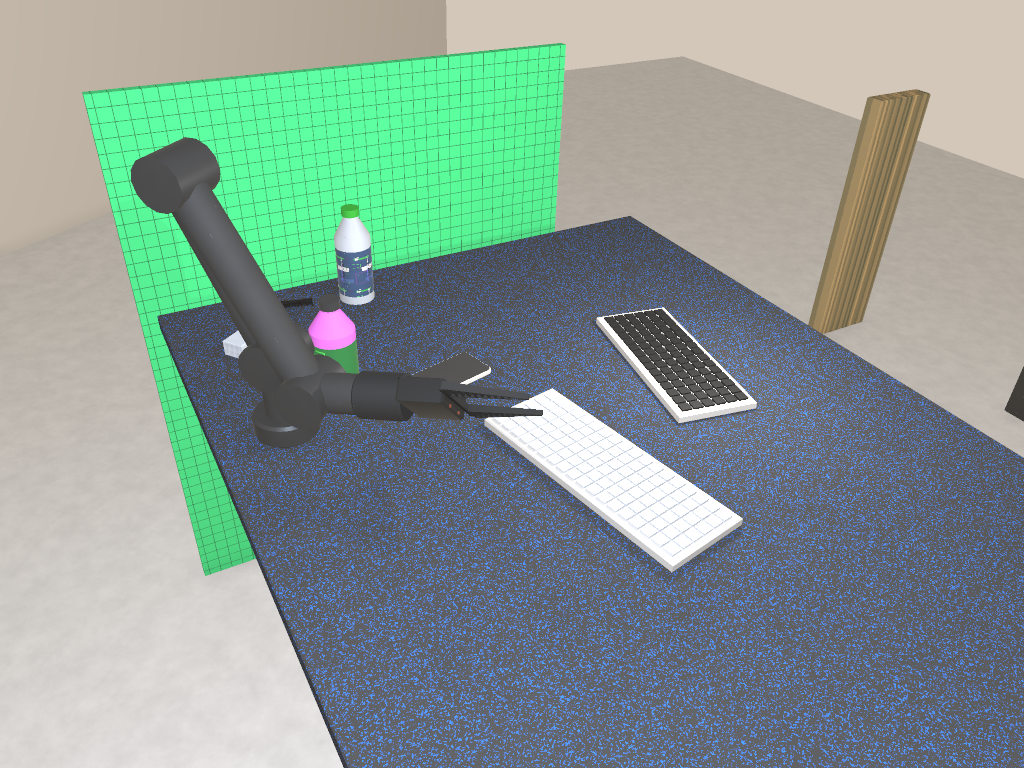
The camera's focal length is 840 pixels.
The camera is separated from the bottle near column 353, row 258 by 145 cm.
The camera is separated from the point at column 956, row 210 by 441 cm.
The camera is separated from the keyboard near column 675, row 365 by 133 cm.
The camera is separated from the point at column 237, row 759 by 178 cm.
